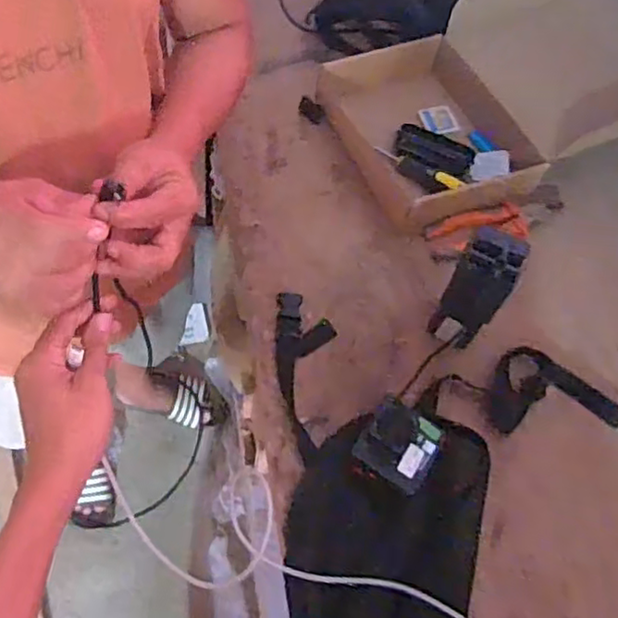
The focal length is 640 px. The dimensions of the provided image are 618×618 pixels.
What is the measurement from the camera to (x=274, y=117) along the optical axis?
934mm

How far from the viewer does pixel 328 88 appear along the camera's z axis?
3.180 ft

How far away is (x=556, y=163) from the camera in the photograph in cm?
88.8

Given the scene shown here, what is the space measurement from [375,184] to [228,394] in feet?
2.623

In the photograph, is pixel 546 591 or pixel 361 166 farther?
pixel 361 166

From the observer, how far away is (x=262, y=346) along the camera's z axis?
764mm

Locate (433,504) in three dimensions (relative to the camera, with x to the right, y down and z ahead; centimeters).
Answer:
(11.5, 18.2, 67.6)

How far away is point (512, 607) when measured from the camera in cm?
66.0

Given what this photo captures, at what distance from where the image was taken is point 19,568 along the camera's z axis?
433 mm

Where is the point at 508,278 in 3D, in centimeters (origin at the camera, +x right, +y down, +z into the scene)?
(19.5, -3.7, 67.2)

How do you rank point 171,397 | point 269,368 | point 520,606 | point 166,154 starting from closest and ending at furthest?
point 166,154 < point 520,606 < point 269,368 < point 171,397

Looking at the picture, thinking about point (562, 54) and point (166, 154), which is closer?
point (166, 154)

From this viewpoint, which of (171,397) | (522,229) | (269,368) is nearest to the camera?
(269,368)

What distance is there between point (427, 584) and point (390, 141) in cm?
57.0

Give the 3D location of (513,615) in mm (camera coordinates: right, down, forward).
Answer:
(179, 269, 658)

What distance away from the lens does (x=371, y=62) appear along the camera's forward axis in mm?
989

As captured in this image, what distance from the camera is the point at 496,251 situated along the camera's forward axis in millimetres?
672

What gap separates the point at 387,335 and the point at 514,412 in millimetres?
156

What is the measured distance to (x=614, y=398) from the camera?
798mm

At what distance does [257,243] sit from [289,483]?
0.296 metres

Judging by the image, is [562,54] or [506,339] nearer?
[506,339]

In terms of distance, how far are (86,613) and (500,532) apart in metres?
1.012

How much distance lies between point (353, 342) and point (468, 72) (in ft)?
1.526
